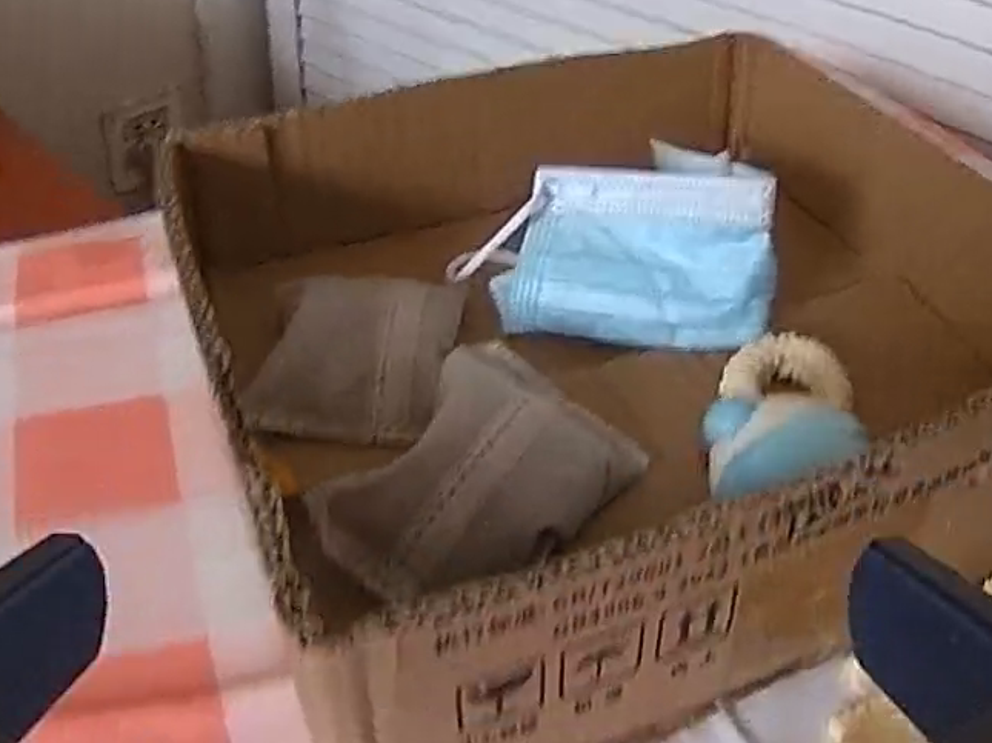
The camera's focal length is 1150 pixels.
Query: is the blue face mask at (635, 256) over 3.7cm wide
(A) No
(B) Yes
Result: B
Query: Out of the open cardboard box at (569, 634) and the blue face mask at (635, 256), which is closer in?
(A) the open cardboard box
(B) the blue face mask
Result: A
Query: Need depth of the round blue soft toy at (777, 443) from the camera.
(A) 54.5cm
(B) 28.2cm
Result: B
